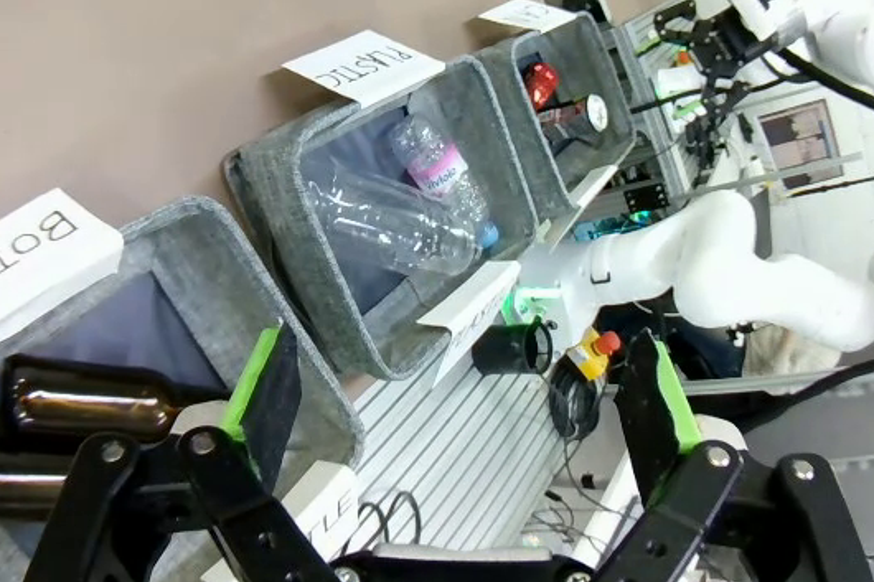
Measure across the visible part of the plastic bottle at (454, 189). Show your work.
True span: about 17.0 cm
Opposite edges: (404, 121), (494, 243)
Span in pixels = sqrt((494 - 404)^2 + (243 - 121)^2) = 152 px
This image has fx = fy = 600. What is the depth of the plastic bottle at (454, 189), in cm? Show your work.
Depth = focal length * true span / span in pixels = 600 * 17.0 / 152 = 67.1 cm
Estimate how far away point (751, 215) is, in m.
0.82
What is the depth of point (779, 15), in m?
0.59
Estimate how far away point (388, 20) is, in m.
0.68
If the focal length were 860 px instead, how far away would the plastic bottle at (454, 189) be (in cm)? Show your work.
Depth = focal length * true span / span in pixels = 860 * 17.0 / 152 = 96.2 cm
